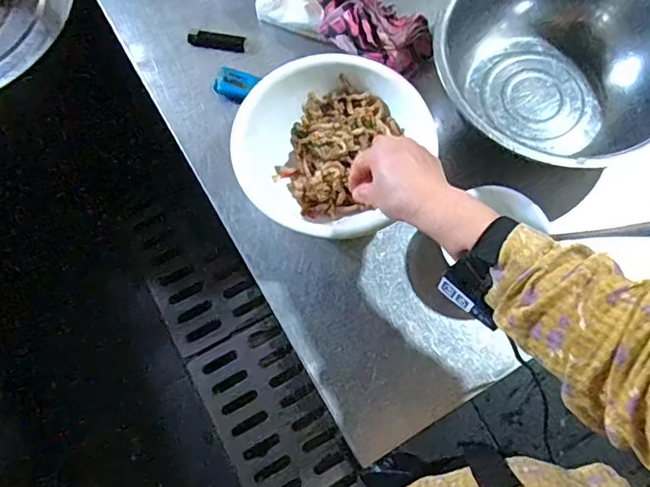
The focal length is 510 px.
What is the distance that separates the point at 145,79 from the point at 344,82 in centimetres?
26.6

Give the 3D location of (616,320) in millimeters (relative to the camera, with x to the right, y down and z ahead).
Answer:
(199, 53, 344)

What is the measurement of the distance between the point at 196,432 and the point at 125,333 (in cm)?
31.4

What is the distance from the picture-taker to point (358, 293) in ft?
1.907

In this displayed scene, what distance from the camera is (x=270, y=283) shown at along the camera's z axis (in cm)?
58.5

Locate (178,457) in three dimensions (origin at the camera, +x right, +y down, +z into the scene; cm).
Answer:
(-36.8, 53.7, 129.2)

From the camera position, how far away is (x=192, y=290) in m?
1.386

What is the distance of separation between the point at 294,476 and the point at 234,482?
14.7cm

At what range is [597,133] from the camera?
0.645 metres

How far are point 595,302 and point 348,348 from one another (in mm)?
279

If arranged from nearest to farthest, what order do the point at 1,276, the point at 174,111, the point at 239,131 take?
1. the point at 239,131
2. the point at 174,111
3. the point at 1,276

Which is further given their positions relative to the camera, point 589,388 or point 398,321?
point 398,321

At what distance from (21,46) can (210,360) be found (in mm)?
824

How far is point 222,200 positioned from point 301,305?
0.162 meters

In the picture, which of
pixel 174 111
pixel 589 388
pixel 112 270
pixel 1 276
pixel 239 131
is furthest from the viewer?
pixel 112 270

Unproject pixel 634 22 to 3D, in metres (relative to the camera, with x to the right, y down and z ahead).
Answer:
(0.370, -0.264, 0.601)

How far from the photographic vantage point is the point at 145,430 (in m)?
1.301

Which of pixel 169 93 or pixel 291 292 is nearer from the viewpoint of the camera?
pixel 291 292

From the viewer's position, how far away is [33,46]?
40.08 inches

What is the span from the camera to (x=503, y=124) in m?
0.649

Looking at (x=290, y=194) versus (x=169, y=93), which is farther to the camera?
(x=169, y=93)

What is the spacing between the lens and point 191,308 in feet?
4.503

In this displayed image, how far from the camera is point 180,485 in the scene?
4.182ft
